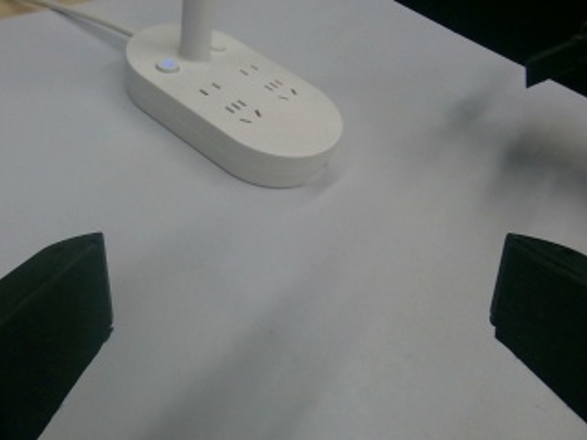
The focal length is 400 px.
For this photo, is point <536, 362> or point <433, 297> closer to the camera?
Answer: point <536, 362>
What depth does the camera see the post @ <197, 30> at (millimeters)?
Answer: about 274 mm
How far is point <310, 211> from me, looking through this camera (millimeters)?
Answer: about 271 mm
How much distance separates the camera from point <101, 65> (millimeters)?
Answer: about 309 mm
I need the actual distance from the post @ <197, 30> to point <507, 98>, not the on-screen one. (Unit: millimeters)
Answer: about 353 mm
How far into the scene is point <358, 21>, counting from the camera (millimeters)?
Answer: about 486 mm
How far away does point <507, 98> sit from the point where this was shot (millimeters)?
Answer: about 456 mm
